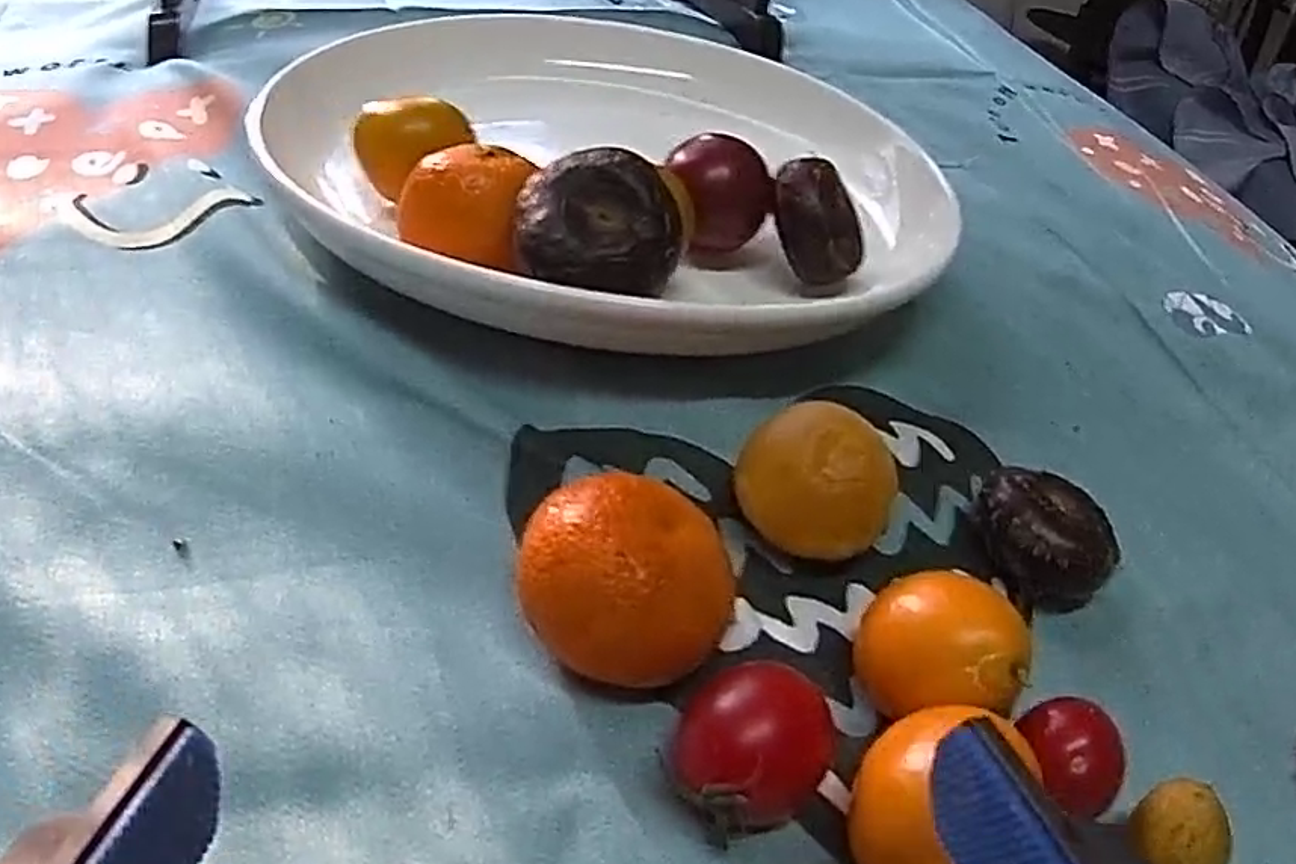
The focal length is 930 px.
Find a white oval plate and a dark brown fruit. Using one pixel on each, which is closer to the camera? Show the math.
White oval plate: at (541, 88), depth: about 39.3 cm
Dark brown fruit: at (600, 218), depth: about 23.2 cm
Compare the depths: 23.2 < 39.3
Closer to the camera: dark brown fruit
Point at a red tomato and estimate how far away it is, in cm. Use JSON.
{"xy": [751, 749], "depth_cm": 15.5}
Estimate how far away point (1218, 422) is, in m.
0.295
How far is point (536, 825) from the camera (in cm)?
16.2
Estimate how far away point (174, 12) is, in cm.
40.6
